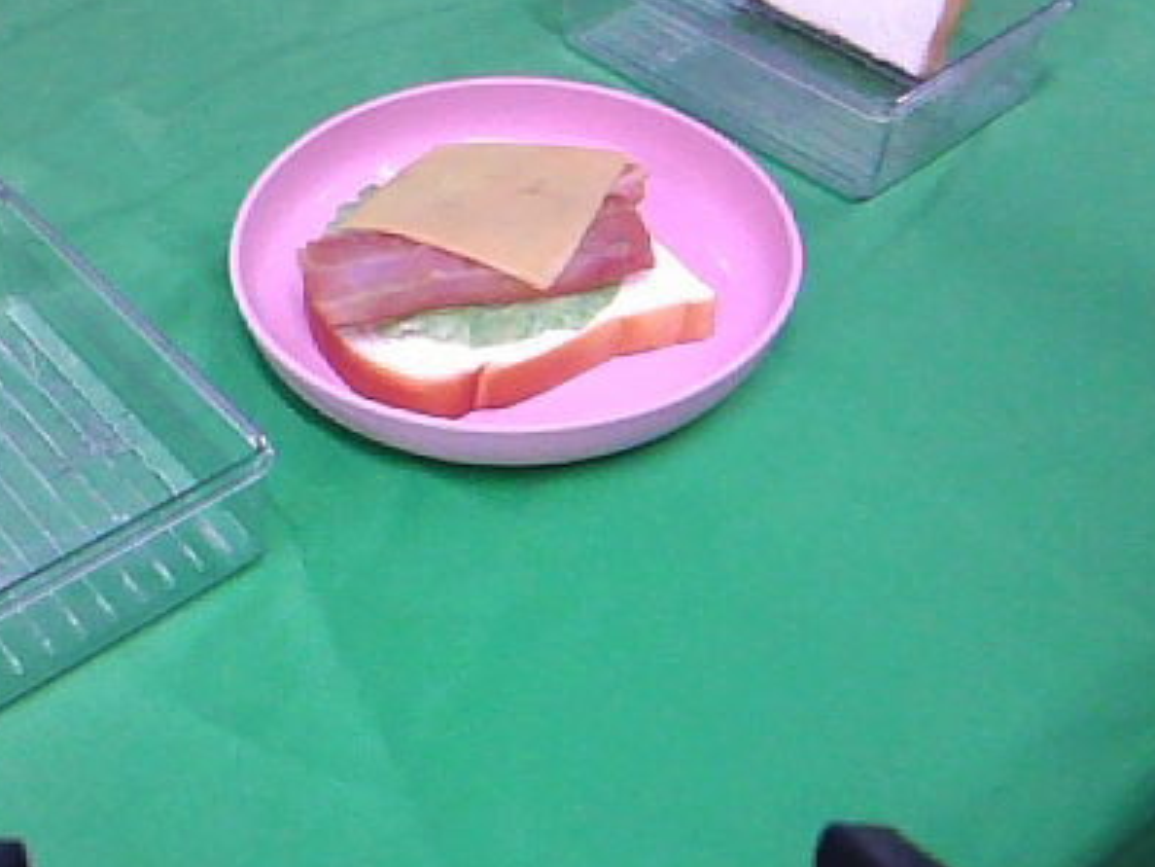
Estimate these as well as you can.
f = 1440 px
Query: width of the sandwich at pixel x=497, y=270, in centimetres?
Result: About 12.8 cm, judging by the image.
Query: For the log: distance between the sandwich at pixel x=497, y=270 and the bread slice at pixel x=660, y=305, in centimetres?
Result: ~6.1 cm
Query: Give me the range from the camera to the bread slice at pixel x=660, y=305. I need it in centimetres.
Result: That's 52.1 cm.
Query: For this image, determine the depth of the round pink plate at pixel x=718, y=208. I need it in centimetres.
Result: Roughly 56.7 cm.
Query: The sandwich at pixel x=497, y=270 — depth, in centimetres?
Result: Somewhere near 51.8 cm.
